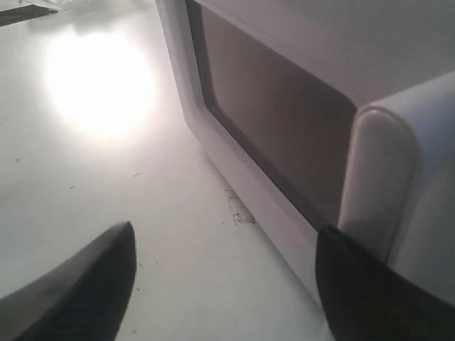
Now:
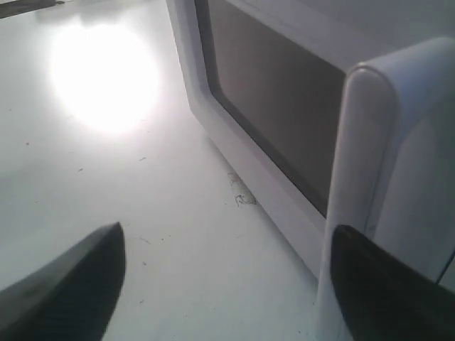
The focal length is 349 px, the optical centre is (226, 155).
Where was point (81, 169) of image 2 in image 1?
[72, 186]
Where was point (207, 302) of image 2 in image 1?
[204, 332]
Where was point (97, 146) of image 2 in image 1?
[90, 162]
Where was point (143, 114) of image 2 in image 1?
[137, 127]
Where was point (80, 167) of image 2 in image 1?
[72, 184]
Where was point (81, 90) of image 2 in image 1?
[74, 102]
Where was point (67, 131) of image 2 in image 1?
[58, 145]
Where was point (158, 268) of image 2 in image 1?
[153, 293]
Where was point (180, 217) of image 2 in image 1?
[175, 237]
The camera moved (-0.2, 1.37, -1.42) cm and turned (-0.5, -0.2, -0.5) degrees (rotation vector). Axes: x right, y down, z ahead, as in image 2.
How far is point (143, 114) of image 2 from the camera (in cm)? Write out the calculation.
Same point in image 1: (137, 127)
Lens distortion: small
Without the rotation = (137, 127) rotated by (0.5, 0.2, 0.5) degrees = (138, 123)
Parallax in y = 123 - 114 = 9 px, too small to triangulate
Depth: about 48.8 cm
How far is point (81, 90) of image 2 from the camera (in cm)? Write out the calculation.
Same point in image 1: (74, 102)
Lens distortion: small
Without the rotation = (74, 102) rotated by (0.5, 0.2, 0.5) degrees = (76, 98)
Parallax in y = 98 - 90 = 8 px, too small to triangulate
Depth: about 54.7 cm
